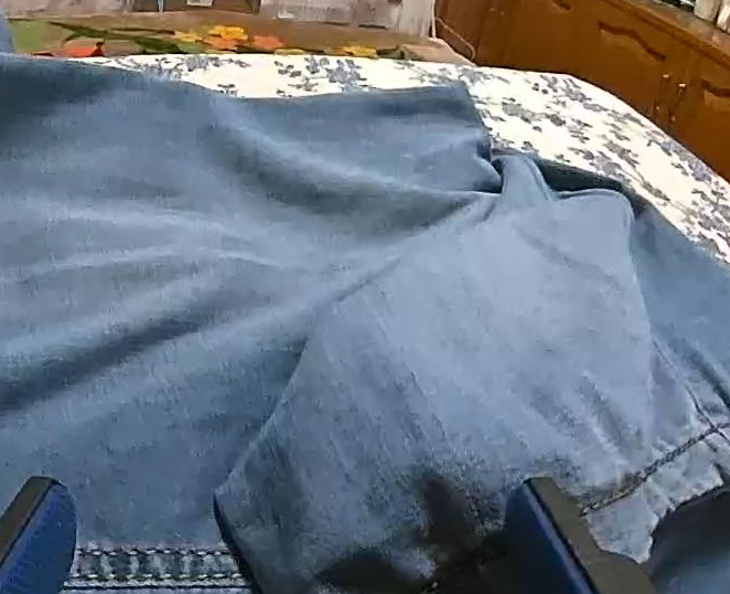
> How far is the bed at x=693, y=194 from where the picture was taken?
The depth is 0.442 m.
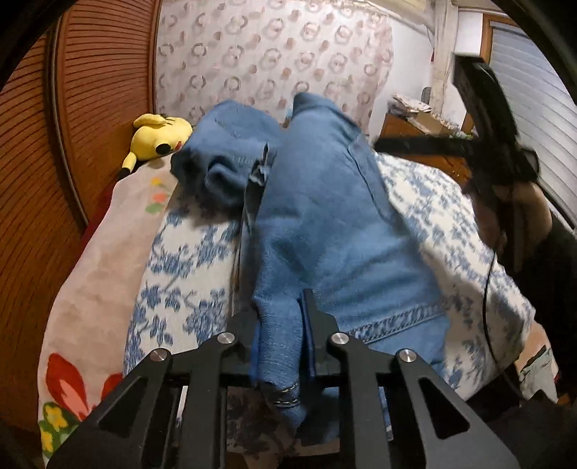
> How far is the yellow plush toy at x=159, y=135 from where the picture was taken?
The depth is 0.686 m.
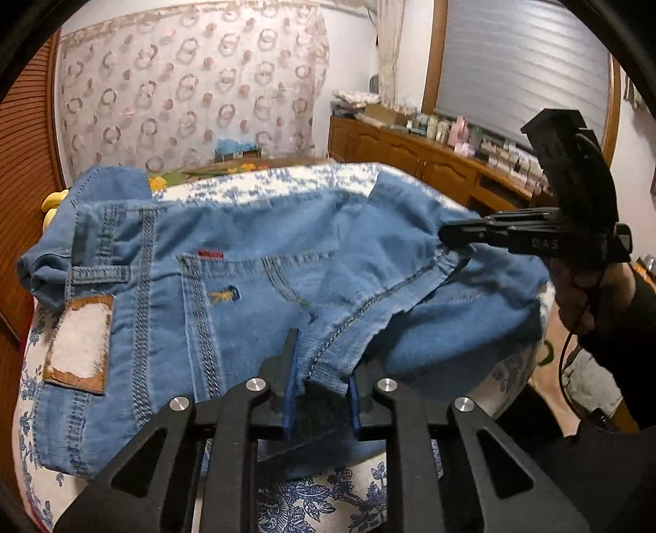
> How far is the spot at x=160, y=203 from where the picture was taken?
The depth is 0.168 m.
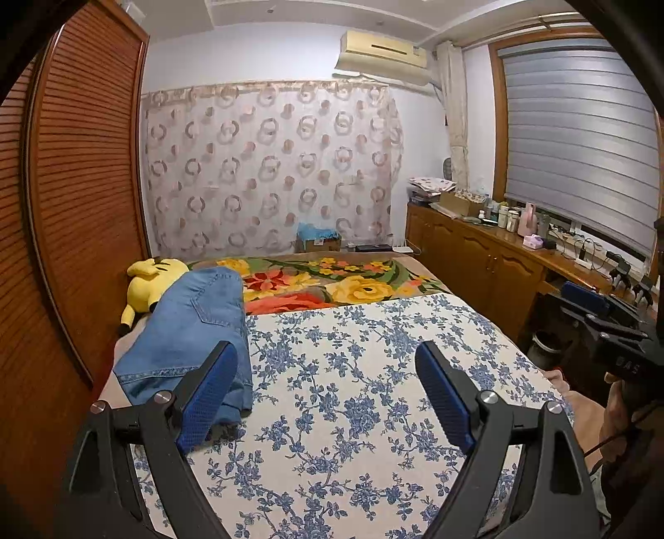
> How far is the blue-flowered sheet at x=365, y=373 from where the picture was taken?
The depth is 0.379 m.
